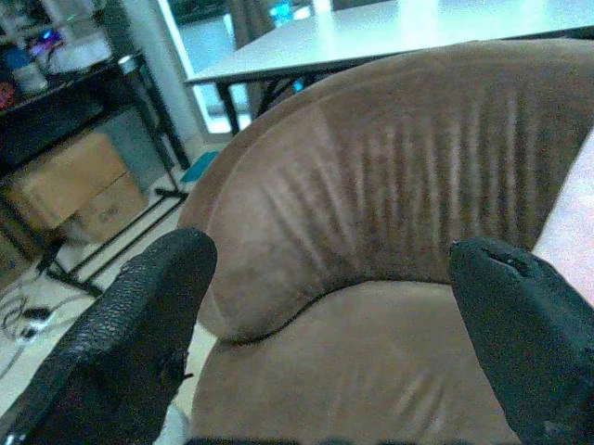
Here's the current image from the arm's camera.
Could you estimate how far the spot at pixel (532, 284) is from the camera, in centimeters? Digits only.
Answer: 7.3
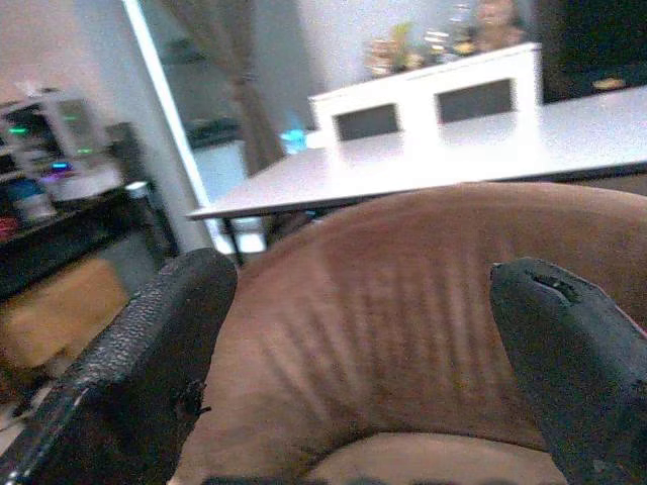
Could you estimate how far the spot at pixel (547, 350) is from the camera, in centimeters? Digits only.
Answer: 7.7
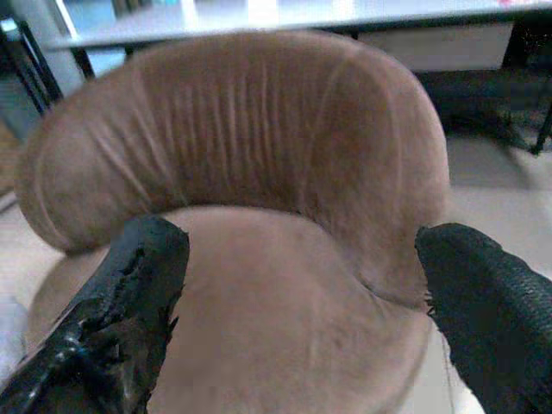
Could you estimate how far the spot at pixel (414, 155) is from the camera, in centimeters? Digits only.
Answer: 50.1
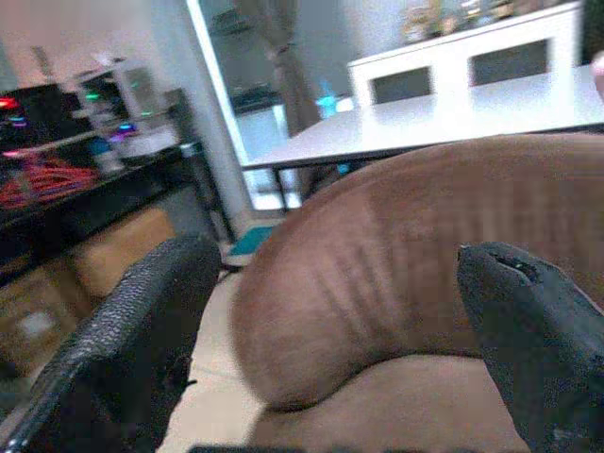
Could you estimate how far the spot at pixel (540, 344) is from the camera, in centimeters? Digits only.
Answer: 6.8
